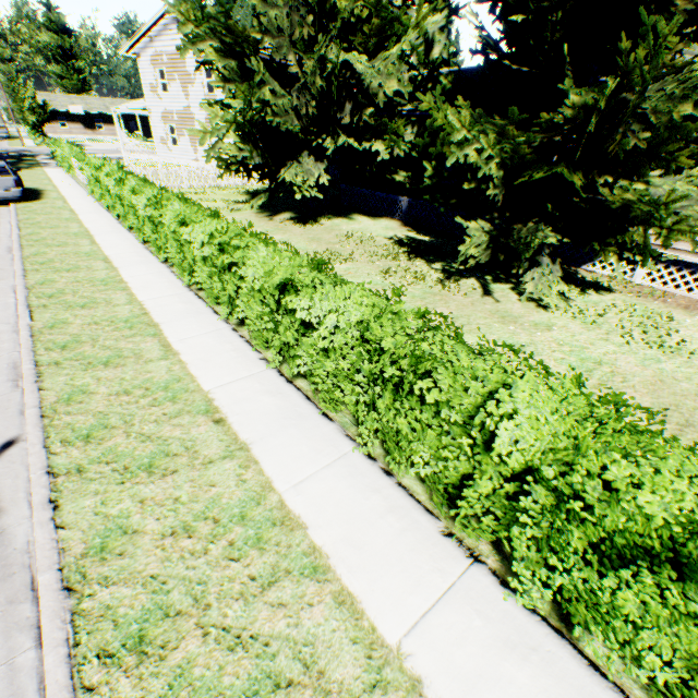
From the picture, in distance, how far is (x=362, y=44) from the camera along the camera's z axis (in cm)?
1217

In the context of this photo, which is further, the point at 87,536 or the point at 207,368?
the point at 207,368

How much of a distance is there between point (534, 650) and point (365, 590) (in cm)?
140

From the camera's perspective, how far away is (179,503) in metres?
3.73

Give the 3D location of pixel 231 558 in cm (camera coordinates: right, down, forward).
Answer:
(-110, 197, 327)

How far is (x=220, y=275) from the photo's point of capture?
22.5 ft

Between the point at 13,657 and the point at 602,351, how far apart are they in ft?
30.5

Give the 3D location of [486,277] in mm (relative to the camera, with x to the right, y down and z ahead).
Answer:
(4256, -2204, 10766)

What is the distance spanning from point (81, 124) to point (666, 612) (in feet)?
266

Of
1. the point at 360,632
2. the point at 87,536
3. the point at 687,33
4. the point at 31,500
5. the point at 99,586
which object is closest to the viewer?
the point at 360,632

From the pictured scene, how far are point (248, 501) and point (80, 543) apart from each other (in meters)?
1.55

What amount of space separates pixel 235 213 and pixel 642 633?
60.7ft

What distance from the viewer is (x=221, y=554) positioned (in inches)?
130

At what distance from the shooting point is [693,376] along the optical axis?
655cm

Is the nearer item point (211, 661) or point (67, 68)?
point (211, 661)

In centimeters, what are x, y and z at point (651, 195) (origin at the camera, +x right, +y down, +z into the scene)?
(658, -333, 758)

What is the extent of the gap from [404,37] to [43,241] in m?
13.4

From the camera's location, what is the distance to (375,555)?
3.37 metres

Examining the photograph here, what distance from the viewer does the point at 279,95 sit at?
40.8ft

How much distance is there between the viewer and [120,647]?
2.68m

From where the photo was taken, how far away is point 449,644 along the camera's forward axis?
2811 millimetres

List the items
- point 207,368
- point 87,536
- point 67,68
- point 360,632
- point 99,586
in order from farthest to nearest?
point 67,68 → point 207,368 → point 87,536 → point 99,586 → point 360,632
